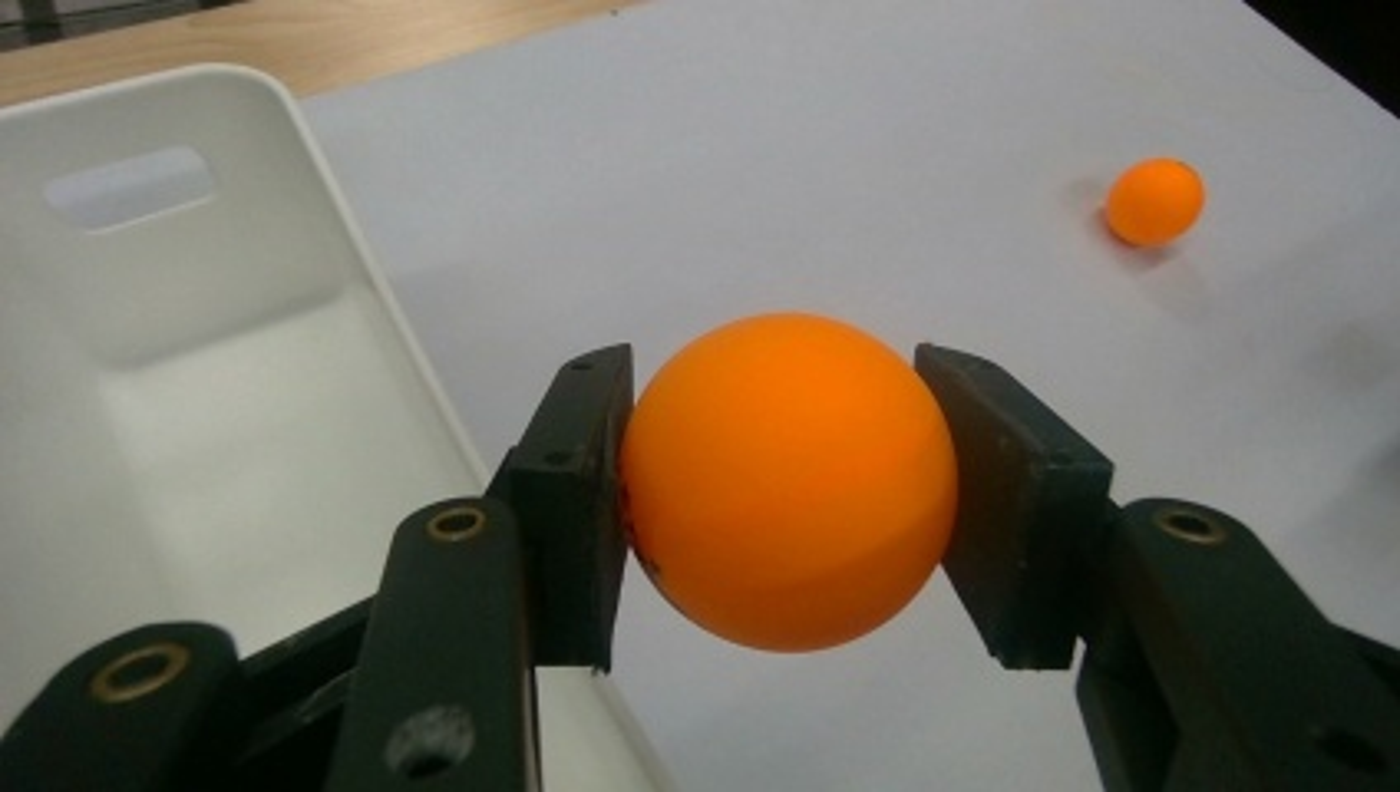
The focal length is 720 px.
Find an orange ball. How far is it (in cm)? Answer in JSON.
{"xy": [790, 466], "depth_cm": 7.9}
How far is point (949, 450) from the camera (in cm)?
8.9
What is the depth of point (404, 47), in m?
0.378
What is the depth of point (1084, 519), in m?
0.074
